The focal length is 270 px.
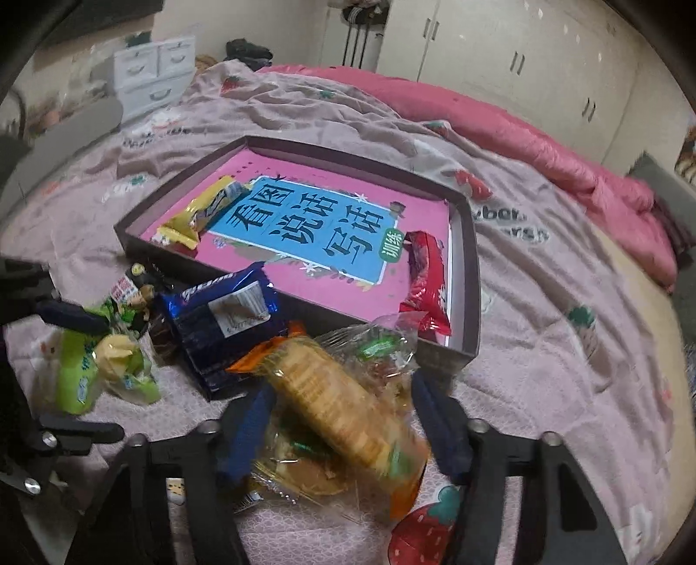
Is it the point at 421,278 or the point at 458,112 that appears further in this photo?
the point at 458,112

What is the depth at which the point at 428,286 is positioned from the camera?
0.171m

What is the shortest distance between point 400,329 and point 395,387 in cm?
3.2

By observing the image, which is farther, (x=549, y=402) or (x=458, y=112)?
(x=458, y=112)

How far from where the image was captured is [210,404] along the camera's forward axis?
0.137 m

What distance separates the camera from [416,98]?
0.516 m

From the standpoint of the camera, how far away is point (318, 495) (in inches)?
3.82

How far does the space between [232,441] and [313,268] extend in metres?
0.155

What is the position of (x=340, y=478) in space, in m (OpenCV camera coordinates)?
(-0.002, 0.078, 0.101)

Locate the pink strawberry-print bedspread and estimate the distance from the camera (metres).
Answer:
(543, 304), 0.221 metres

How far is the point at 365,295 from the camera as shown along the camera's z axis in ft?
0.649

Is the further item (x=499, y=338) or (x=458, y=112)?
(x=458, y=112)

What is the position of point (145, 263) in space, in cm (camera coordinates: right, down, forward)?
(-15.2, -3.1, 16.1)

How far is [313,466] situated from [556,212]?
1.708 ft

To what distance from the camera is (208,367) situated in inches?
5.19

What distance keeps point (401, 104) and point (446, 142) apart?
0.229m

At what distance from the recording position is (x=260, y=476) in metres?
0.094

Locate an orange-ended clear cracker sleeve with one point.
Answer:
(331, 390)

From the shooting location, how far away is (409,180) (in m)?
0.293
